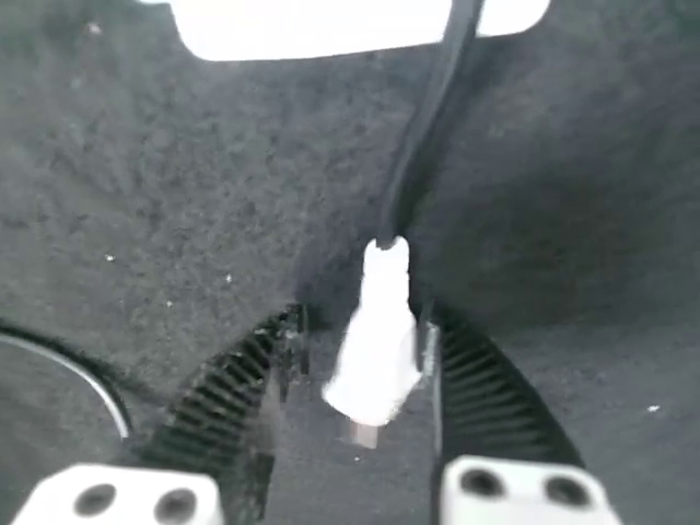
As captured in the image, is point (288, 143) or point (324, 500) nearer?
point (288, 143)

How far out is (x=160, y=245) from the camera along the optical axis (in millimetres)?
109

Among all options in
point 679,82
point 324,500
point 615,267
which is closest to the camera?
point 679,82

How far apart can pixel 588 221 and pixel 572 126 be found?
21mm

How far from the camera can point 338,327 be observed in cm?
11.8

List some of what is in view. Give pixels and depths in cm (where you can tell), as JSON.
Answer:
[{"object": "white two-prong plug", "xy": [377, 338], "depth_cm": 11.2}, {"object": "white outlet socket", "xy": [328, 22]}]

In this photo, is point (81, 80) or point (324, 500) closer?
point (81, 80)

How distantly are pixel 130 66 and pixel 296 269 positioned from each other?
51mm

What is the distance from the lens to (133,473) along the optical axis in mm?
77

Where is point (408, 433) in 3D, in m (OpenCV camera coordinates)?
(0.018, 0.050, 0.141)

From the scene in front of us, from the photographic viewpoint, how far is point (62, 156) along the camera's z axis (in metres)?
0.098

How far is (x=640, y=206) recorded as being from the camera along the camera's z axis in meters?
0.097

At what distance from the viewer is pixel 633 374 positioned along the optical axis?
12.3 cm

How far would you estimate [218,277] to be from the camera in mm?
113

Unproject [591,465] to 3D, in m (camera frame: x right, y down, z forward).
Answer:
(0.071, 0.061, 0.144)

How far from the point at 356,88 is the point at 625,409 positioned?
10.8cm

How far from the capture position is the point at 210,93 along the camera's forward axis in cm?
8.9

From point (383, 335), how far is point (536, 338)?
0.037 meters
